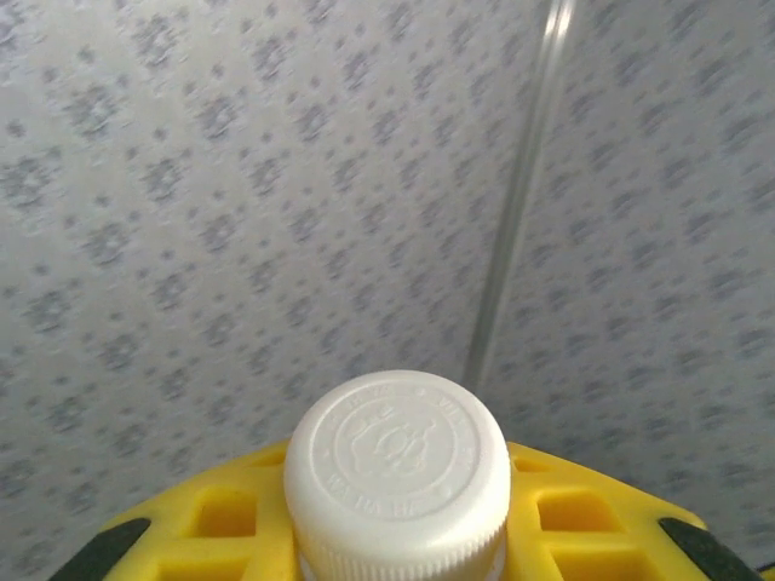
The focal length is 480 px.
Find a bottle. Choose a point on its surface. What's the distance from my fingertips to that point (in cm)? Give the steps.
Where the fingertips would meet: pixel (400, 469), depth ≈ 9.3 cm
Bottle: pixel (396, 475), depth ≈ 6.1 cm
Forward = object depth − fingertip depth = 6.1 − 9.3 = -3.2 cm
Right of the fingertips ≈ -0.1 cm
Down from the fingertips ≈ -1.1 cm
Straight-line distance = √(forward² + right² + down²) = √((-3.2)² + (-0.1)² + (-1.1)²) = 3.4 cm
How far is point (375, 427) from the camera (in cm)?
6.8
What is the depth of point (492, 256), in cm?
93.3
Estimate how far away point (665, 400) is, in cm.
75.1
